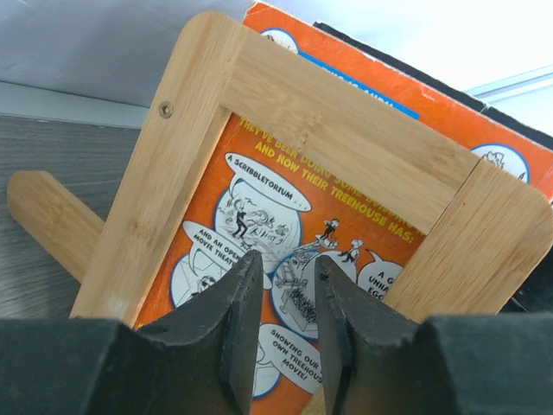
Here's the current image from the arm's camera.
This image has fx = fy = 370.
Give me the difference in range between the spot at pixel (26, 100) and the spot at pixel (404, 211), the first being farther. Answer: ~3.8 in.
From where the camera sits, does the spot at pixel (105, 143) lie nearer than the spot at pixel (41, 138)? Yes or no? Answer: No.
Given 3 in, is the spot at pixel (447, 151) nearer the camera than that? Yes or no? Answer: No.
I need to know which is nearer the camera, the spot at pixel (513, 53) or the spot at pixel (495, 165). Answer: The spot at pixel (495, 165).
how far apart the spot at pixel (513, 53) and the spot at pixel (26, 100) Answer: ~26.7 in.
